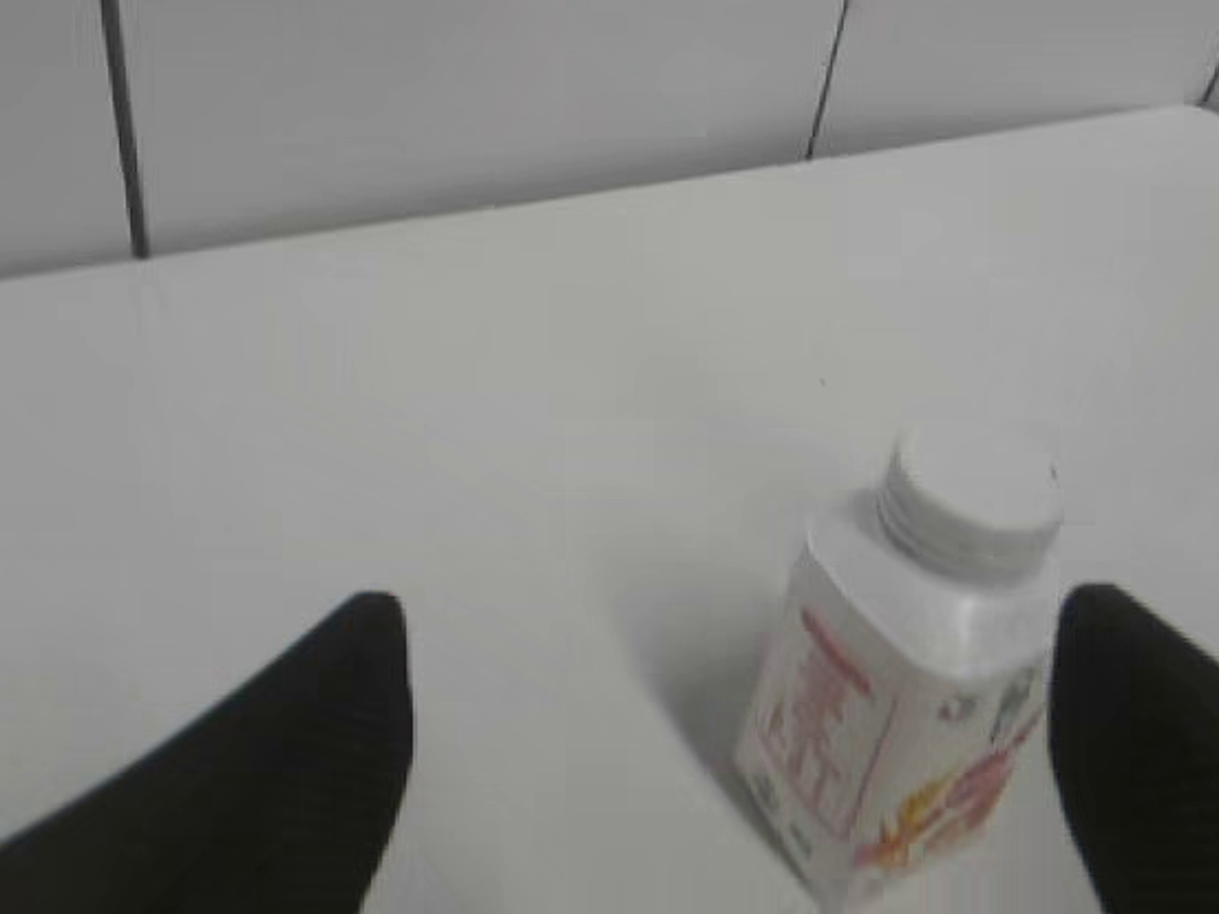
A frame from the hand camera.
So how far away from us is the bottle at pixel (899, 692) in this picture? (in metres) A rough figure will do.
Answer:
0.23 m.
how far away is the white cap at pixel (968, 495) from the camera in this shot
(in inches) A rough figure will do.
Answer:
About 9 in from the camera.
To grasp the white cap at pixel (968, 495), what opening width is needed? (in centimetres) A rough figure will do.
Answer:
Maybe 4 cm.
